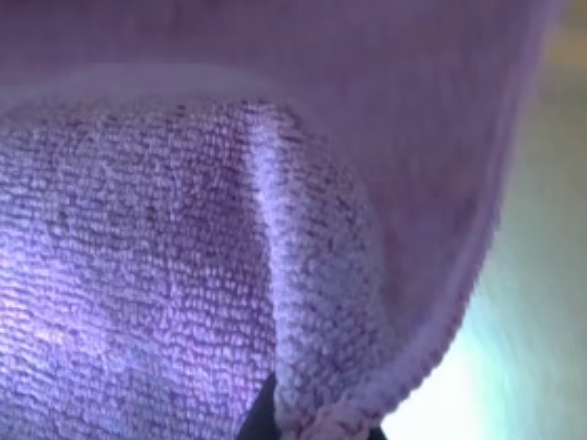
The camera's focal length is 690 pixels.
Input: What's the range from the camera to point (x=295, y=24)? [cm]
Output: 23.2
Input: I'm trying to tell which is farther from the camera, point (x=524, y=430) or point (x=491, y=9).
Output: point (x=524, y=430)
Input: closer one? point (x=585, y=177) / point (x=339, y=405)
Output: point (x=339, y=405)
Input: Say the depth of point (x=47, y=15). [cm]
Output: 28.7
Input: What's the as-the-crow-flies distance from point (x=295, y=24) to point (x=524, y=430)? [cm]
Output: 17.5
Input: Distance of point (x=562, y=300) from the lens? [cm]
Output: 24.4
